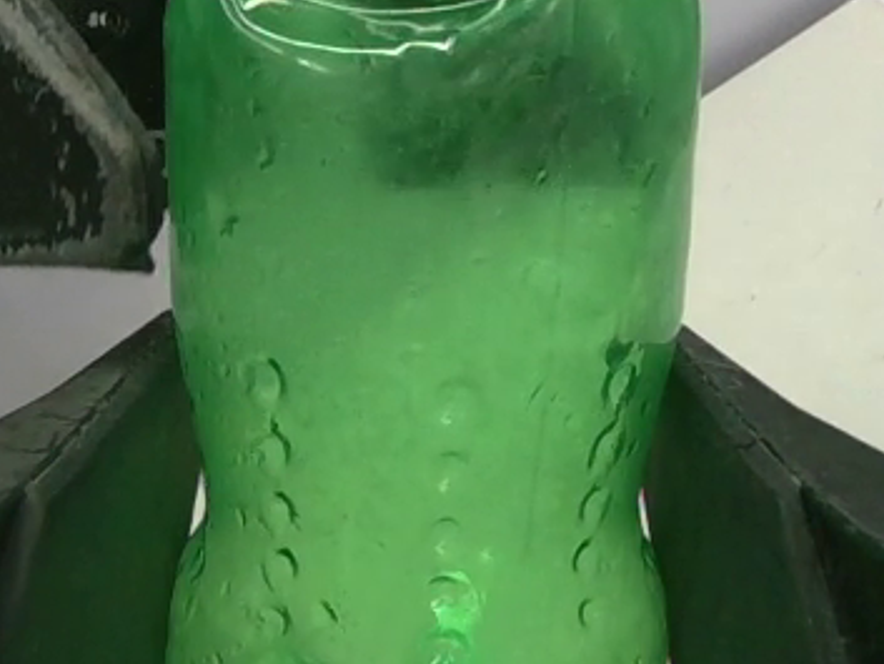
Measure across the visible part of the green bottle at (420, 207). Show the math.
Physical size ≈ 5.4 cm
Edges: (174, 207), (687, 207)
Size in pixels = 687 - 174 = 513 px
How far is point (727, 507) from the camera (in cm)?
10.4
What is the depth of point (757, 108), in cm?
85.7
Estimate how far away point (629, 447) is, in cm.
11.8
